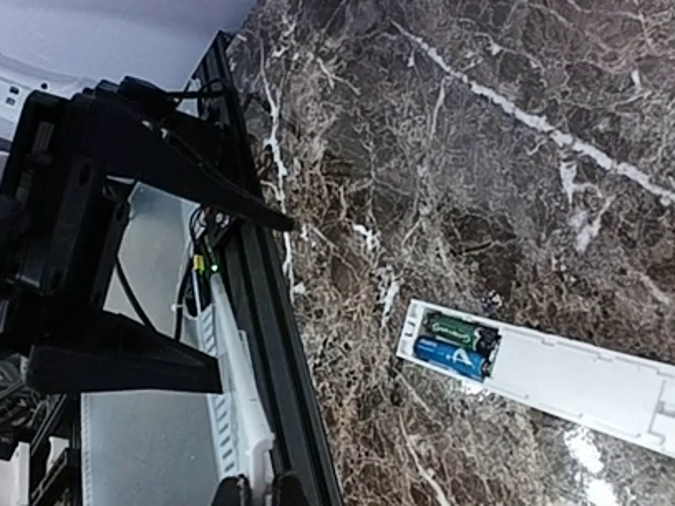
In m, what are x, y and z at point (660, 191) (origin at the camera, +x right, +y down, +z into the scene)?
(0.133, -0.022, 0.208)

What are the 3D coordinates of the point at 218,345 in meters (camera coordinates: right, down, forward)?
(-0.098, 0.078, 0.462)

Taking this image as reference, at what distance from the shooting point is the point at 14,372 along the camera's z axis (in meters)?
2.899

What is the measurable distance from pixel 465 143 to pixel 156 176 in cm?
18.4

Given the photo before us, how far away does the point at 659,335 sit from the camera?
196mm

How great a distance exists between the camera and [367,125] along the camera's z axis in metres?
0.379

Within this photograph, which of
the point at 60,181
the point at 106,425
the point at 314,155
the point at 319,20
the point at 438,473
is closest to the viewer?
the point at 60,181

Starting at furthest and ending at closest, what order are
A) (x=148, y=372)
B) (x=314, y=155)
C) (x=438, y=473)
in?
1. (x=314, y=155)
2. (x=438, y=473)
3. (x=148, y=372)

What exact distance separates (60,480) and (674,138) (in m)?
0.847

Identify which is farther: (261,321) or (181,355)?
(261,321)

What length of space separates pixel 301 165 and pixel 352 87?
7.4 centimetres

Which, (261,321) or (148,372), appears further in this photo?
(261,321)

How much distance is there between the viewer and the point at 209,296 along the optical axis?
1.630 feet

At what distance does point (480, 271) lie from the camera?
0.277 m

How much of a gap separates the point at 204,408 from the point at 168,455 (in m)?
0.084

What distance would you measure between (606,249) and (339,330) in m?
0.178

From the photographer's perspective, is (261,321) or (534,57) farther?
(261,321)

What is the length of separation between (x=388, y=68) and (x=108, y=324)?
255mm

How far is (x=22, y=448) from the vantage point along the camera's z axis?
0.906m

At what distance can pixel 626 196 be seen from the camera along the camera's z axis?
22.1 cm

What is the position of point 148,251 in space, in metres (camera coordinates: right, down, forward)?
(-0.231, -0.001, 0.669)

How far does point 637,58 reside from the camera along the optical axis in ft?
0.737

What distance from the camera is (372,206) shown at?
356 millimetres
